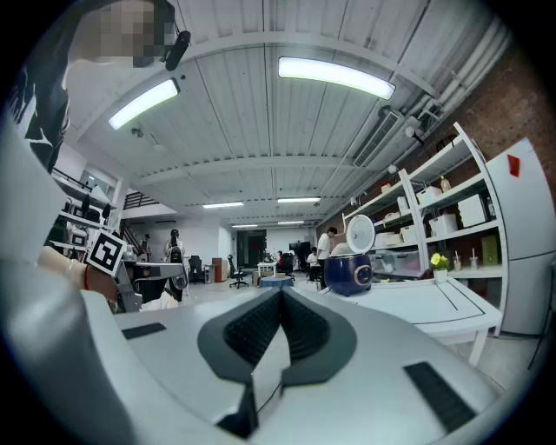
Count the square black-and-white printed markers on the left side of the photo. There is one square black-and-white marker.
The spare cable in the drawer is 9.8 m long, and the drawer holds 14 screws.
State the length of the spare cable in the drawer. The spare cable is 9.8 m long.
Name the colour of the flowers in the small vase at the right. Yellow.
Which of the two, the rice cooker at (x=351, y=273) or point (x=343, y=180), is further from the camera? point (x=343, y=180)
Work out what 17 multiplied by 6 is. 17 multiplied by 6 is 102.
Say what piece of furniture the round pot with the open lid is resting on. The round pot with the open lid is on a white table.
In this picture, how far from the camera is point (x=294, y=230)? A rough figure will do. Don't use digits. six hundred twenty-three centimetres
What's the depth to point (x=194, y=167)? A rough figure will do. Don't use digits. two hundred thirty centimetres
